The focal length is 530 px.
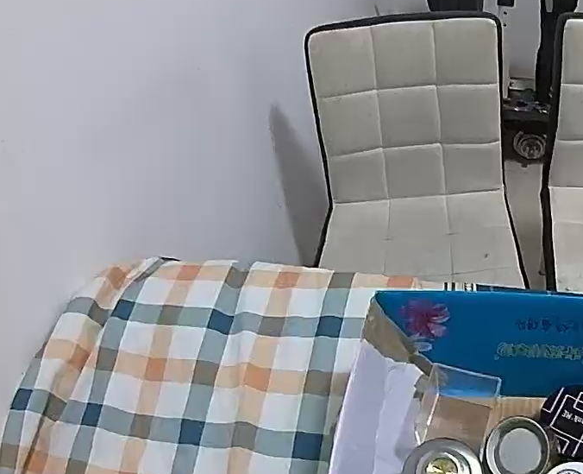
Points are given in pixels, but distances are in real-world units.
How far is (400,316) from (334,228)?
2.348 feet

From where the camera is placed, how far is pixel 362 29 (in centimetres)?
100.9

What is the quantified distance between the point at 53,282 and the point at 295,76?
34.19 inches

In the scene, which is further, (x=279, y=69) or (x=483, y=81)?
(x=279, y=69)

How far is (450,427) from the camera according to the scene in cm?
46.1

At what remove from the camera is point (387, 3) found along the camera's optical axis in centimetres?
189.2

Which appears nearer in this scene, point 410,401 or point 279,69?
point 410,401

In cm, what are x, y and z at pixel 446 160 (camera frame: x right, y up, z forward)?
(32.6, 17.4, 111.6)

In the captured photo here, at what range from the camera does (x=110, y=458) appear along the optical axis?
54.8 cm

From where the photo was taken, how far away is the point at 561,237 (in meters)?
0.970

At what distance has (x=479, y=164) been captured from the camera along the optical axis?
1.099 meters

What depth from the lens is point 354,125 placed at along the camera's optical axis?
3.669 ft

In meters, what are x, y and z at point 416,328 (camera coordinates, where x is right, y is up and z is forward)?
(0.114, -0.084, 0.471)

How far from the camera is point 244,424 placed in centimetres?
53.3

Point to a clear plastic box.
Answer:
(460, 404)

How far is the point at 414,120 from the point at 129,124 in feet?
1.925

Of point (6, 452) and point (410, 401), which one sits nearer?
point (410, 401)

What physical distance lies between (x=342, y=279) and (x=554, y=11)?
1.466 m
